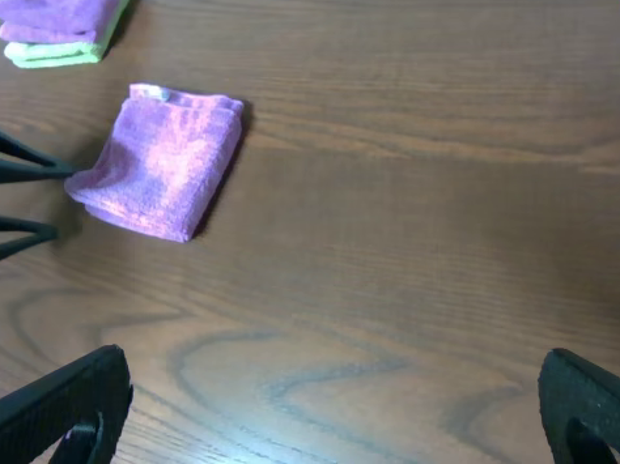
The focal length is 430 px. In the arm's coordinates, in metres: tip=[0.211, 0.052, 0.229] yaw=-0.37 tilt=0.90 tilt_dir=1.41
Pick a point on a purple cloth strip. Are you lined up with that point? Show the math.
Purple cloth strip: at (145, 188)
Spot straight below the gripper: (417, 415)
Gap right in the picture ≈ -0.244 m
Gap up in the picture ≈ 0.203 m
Picture right, in the arm's axes = (cos(yaw), sin(yaw)) = (cos(-0.37), sin(-0.37)) = (0.932, -0.362)
Picture up, in the arm's axes = (-sin(yaw), cos(yaw)) = (0.362, 0.932)
Move = gap right × picture right + gap up × picture up = -0.244 × (0.932, -0.362) + 0.203 × (0.362, 0.932) = (-0.154, 0.278) m
Goal = tip + move = (0.211, 0.052) + (-0.154, 0.278) = (0.057, 0.330) m
Length of the move = √((-0.154)² + 0.278²) = 0.318 m
Lined up (within 0.02 m)? 0.318 ≥ 0.02, so no
